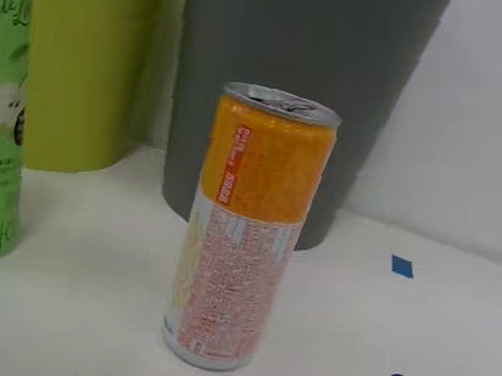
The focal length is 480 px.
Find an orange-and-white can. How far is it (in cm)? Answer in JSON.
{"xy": [246, 228], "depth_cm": 20.2}
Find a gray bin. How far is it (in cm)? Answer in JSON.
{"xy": [311, 37], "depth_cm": 29.6}
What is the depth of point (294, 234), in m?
0.214
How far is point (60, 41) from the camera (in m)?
0.354
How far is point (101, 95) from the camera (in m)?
0.400
